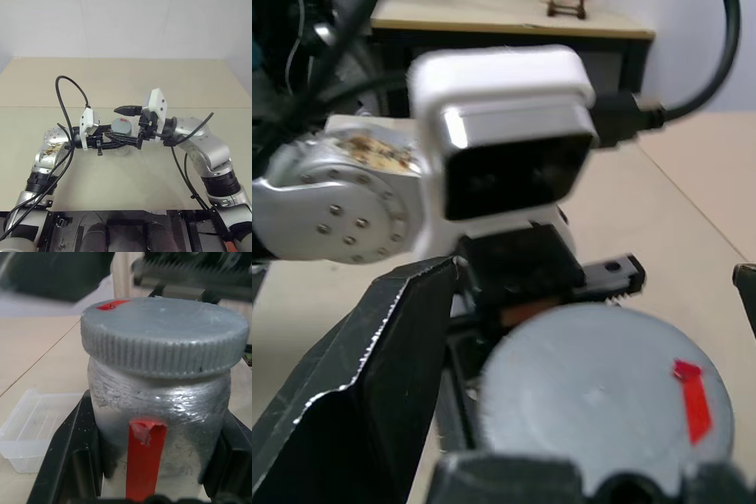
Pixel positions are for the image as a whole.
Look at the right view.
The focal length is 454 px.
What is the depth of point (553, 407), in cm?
8.7
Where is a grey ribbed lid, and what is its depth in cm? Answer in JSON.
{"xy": [601, 407], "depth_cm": 8.8}
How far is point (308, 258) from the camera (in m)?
0.209
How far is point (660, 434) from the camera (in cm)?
8.5
